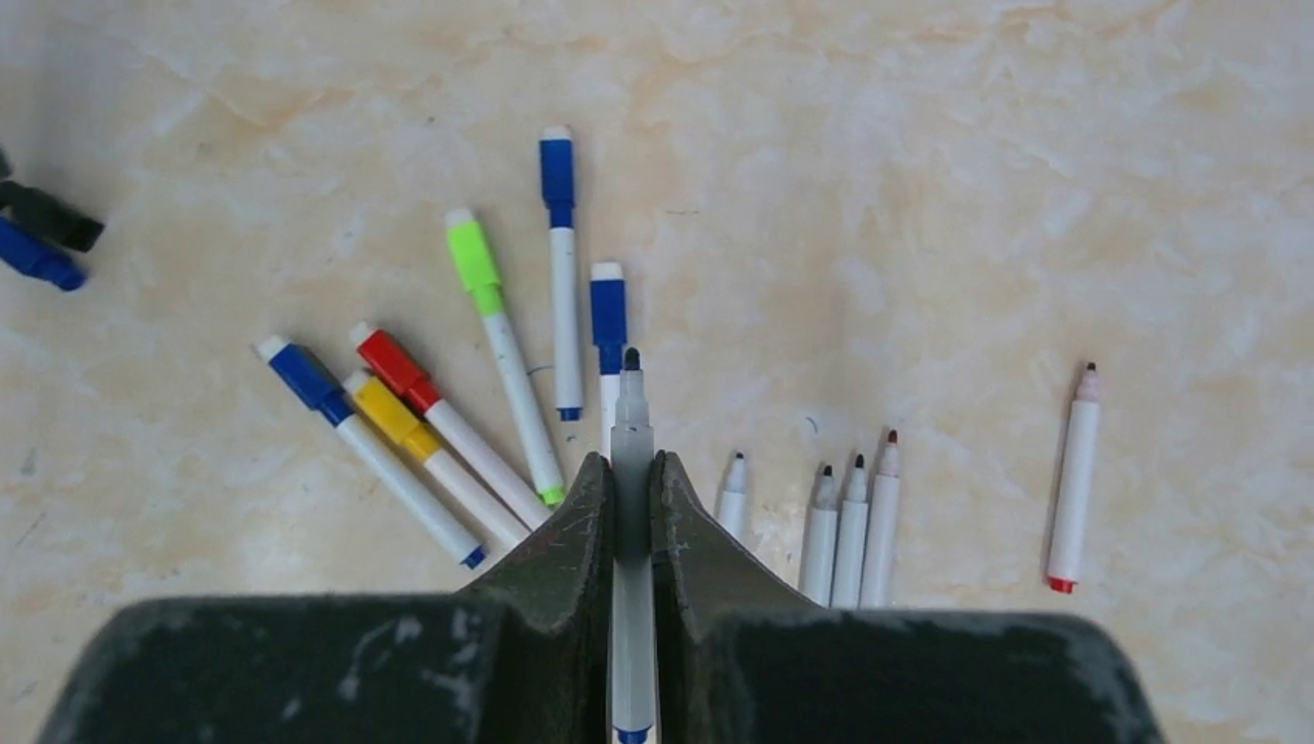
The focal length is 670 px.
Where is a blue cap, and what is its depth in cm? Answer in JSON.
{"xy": [288, 357], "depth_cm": 23.8}
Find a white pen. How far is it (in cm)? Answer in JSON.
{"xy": [846, 589], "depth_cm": 24.2}
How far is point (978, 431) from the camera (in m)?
0.25
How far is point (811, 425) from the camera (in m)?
0.25
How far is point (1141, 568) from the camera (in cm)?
25.1
